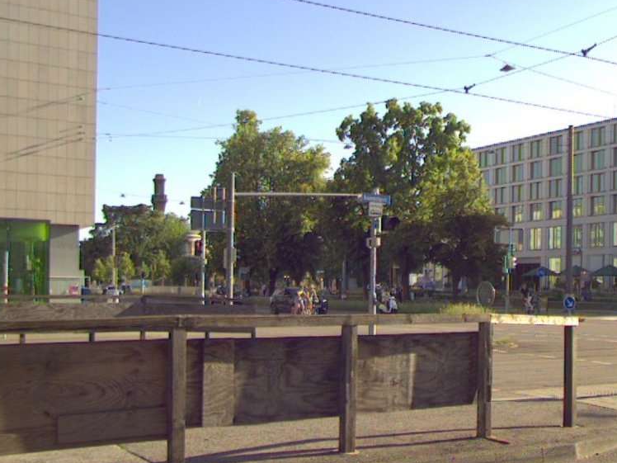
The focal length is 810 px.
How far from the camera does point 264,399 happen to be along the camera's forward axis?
20.1 ft

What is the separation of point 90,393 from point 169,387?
21.2 inches

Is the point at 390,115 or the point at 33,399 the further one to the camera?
the point at 390,115

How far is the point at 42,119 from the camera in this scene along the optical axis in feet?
128

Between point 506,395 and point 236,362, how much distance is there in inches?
187

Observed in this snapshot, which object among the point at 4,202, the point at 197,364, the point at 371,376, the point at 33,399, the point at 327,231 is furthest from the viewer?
the point at 327,231

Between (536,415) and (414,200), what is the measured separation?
53.0m

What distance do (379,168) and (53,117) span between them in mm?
32722

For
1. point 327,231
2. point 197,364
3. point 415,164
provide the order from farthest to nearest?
1. point 327,231
2. point 415,164
3. point 197,364

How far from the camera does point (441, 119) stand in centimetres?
6866

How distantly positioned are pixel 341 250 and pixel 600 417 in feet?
212

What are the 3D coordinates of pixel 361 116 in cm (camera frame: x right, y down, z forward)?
(434, -881, 6596)

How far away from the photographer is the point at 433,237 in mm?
60880

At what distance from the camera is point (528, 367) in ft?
45.0

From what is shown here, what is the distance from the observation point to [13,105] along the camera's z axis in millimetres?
38352

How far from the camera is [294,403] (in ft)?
20.5

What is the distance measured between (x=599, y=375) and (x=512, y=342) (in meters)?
6.88

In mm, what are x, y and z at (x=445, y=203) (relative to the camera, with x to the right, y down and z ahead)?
(9863, -1893, 58195)

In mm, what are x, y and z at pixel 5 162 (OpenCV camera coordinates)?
(-13826, -2952, 38019)

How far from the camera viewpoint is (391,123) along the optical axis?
2710 inches

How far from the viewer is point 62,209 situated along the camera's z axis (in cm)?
3910

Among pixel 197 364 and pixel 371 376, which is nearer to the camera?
pixel 197 364

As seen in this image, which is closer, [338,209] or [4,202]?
[4,202]
